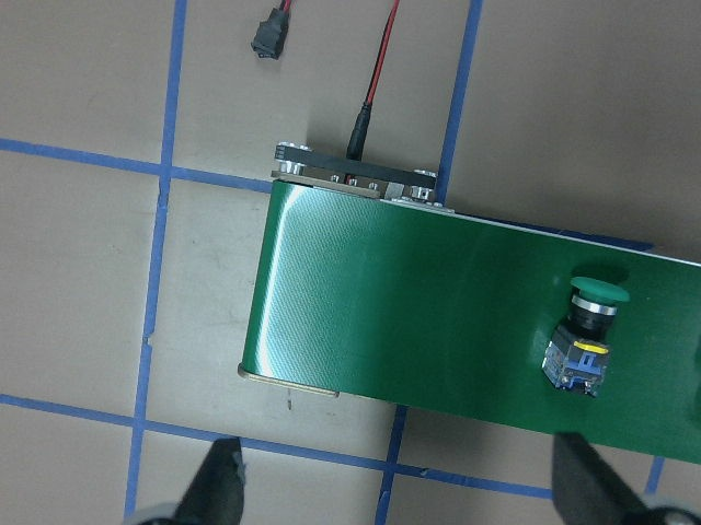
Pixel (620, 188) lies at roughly 16.7 inches from the camera.
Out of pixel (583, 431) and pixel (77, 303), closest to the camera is pixel (583, 431).
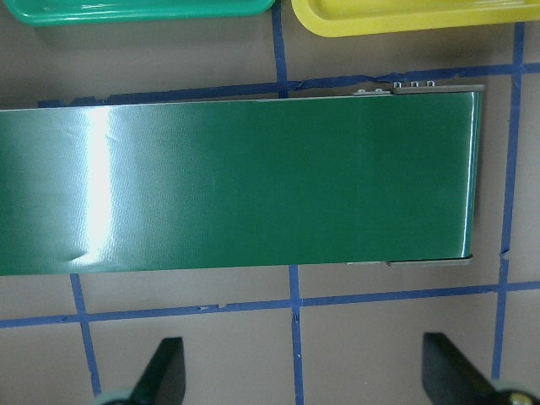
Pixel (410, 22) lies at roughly 13.8 inches from the camera.
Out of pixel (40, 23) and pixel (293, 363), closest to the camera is pixel (40, 23).
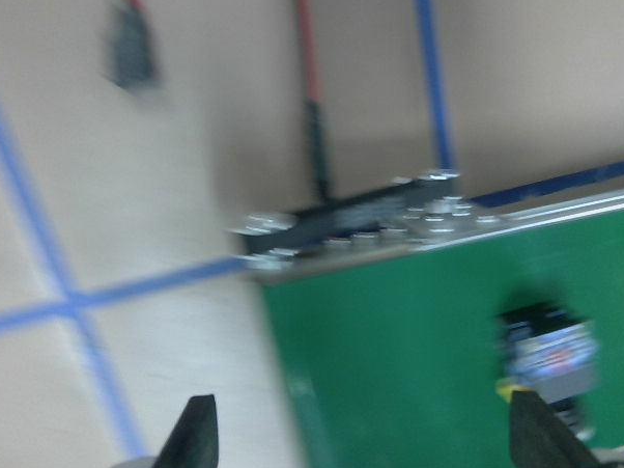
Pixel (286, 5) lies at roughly 9.7 inches from the camera.
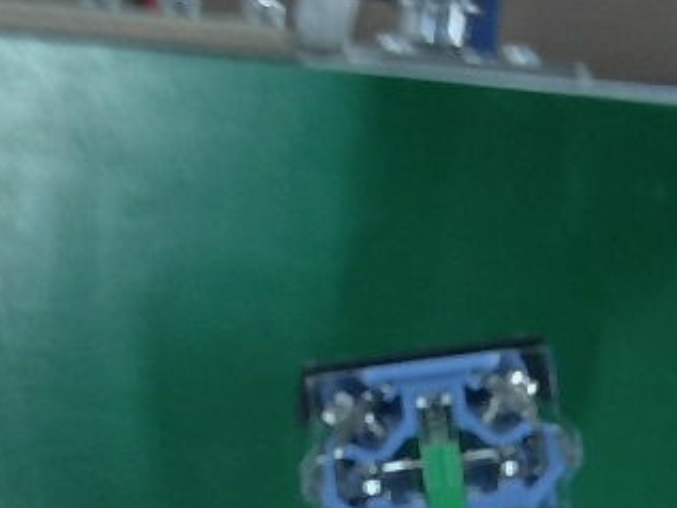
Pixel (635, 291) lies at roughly 7.7 inches from the camera.
